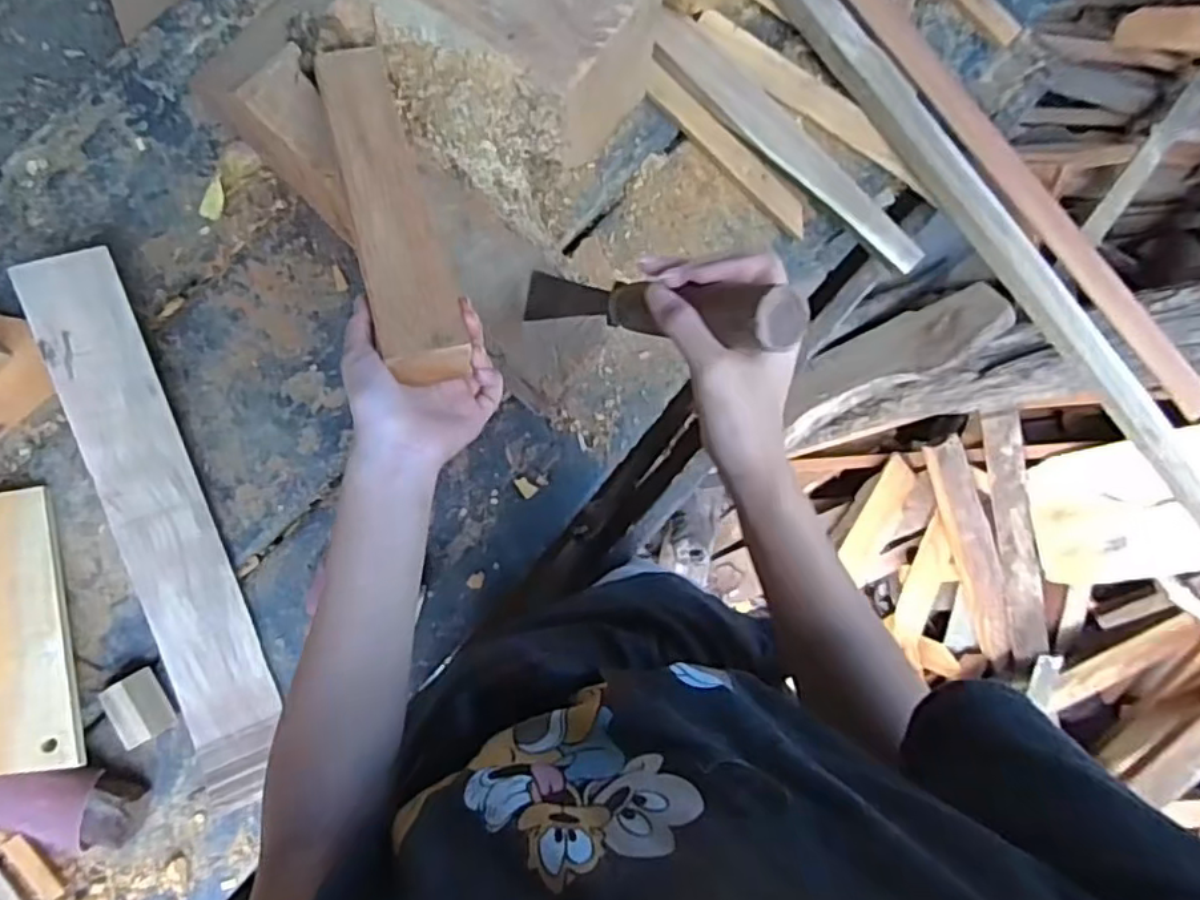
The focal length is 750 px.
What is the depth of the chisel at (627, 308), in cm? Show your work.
Edge pixels: (524, 303), (808, 320)
True size ~ 17.6 cm
Apparent size = sqrt((808 - 524)**2 + (320 - 303)**2) = 285 px
Depth = focal length * true size / apparent size = 750 * 17.6 / 285 = 46.3 cm
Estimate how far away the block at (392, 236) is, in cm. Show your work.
Edge pixels: (356, 48), (433, 384)
True size ~ 23.1 cm
Apparent size = sqrt((433 - 356)**2 + (384 - 48)**2) = 345 px
Depth = focal length * true size / apparent size = 750 * 23.1 / 345 = 50.2 cm
